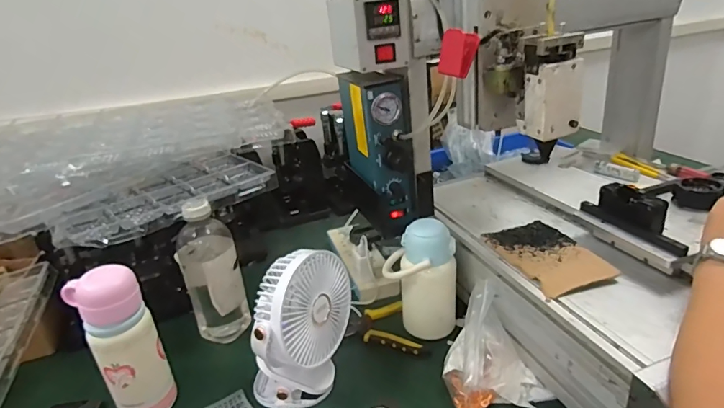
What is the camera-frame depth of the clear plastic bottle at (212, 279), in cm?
69.4
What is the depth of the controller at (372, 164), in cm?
72.7
